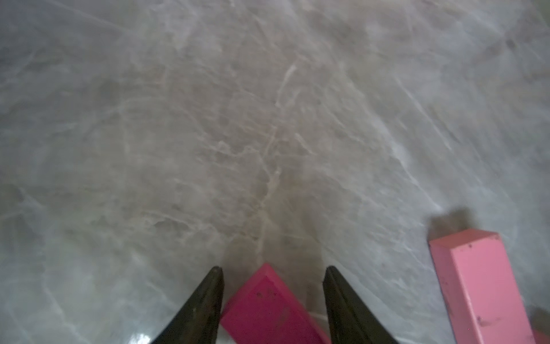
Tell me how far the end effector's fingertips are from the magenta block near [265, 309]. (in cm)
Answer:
roughly 1.3 cm
